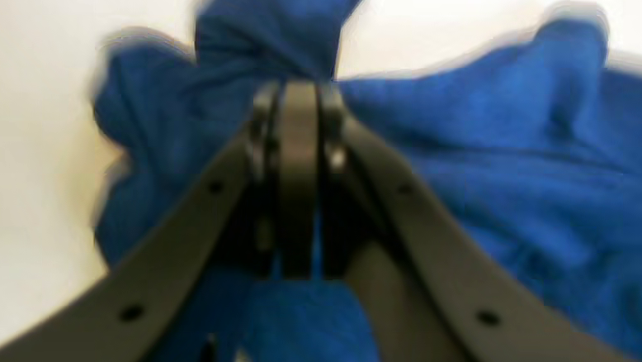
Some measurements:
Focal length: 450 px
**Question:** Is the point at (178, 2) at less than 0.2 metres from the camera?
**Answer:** no

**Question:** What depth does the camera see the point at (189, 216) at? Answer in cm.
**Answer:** 7.8 centimetres

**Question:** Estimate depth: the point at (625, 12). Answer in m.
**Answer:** 0.263 metres

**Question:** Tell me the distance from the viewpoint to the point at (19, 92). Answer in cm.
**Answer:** 30.4 centimetres

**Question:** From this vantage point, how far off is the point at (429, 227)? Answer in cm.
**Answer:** 7.5 centimetres

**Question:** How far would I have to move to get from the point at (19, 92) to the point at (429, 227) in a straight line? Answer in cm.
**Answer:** 33.0 centimetres

